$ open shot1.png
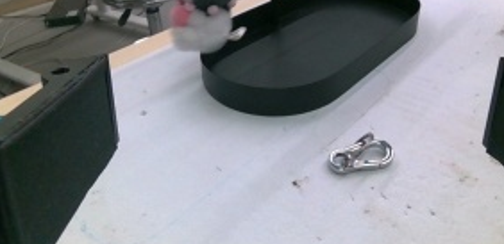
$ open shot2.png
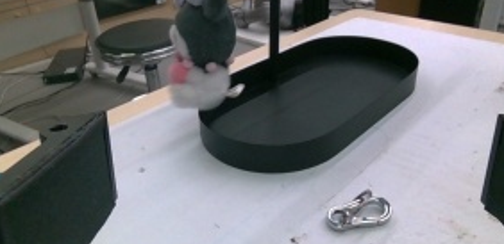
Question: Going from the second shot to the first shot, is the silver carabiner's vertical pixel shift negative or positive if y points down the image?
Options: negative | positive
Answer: negative

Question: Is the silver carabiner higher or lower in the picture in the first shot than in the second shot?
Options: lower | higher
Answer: higher

